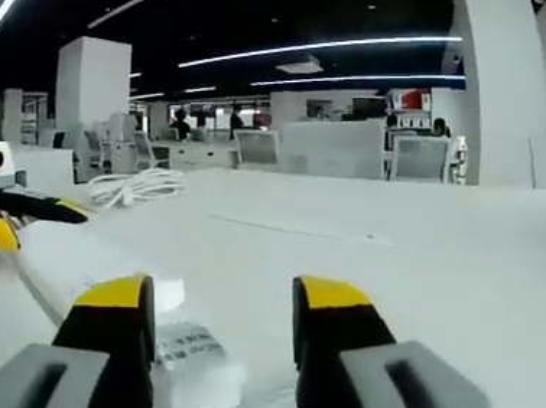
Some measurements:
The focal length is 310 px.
Point (250,166) is at a depth of 2.78 metres.
Point (31,178) is at a depth of 1.64 metres.
Point (59,3) is at a depth of 2.71 metres.
Point (328,32) is at a depth of 4.28 metres.
Point (286,251) is at a depth of 0.38 metres.
Point (171,149) is at a depth of 3.17 metres.
A string stretched from point (328,32) to point (223,118) would measure 2.26 metres.
In camera coordinates, point (223,118) has a depth of 4.73 metres.
